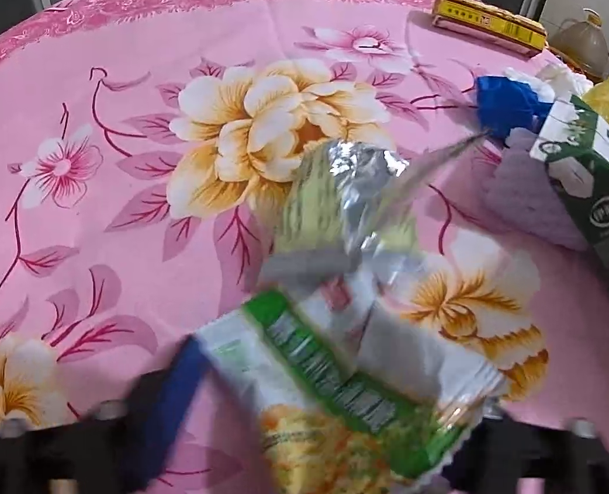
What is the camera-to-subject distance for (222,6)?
299 millimetres

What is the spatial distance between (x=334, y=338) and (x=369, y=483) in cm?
4.2

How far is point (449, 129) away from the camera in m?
0.205

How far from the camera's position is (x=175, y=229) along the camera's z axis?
15.4 centimetres

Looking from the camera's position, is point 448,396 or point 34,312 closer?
point 448,396

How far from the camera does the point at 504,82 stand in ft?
0.612

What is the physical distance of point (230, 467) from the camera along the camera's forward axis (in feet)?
0.335

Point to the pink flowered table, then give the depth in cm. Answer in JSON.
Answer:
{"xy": [63, 261], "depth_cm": 14.0}

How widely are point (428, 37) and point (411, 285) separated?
27.0 centimetres

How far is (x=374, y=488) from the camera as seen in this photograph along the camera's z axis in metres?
0.067

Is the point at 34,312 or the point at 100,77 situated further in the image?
the point at 100,77

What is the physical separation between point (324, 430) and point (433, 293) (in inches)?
3.09

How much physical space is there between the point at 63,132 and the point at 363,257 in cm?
20.6

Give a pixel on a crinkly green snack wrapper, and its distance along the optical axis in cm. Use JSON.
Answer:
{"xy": [344, 378], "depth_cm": 9.1}

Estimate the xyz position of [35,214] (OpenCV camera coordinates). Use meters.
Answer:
(-0.145, -0.018, 0.154)

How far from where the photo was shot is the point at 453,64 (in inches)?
10.07

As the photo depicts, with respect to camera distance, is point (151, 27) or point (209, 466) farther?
point (151, 27)

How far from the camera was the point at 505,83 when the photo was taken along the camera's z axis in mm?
186

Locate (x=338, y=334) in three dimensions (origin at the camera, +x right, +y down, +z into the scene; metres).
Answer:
(0.010, 0.024, 0.099)
